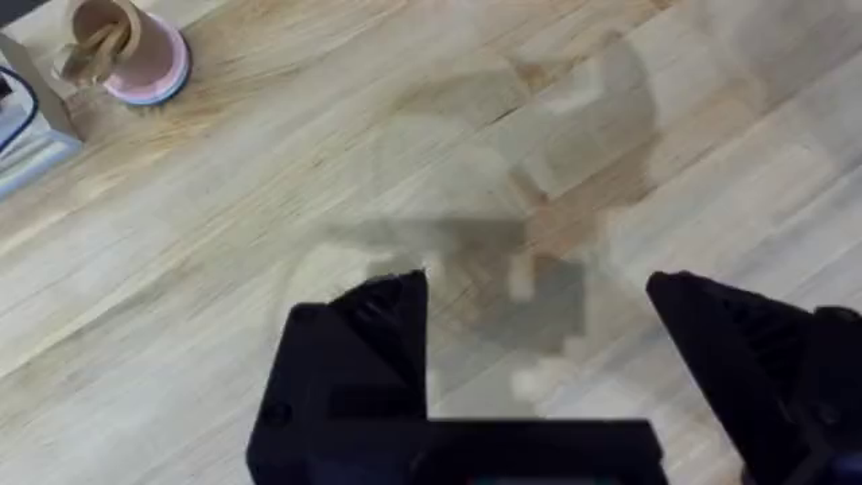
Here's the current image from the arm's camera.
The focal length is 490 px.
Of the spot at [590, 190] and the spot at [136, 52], the spot at [136, 52] is higher.
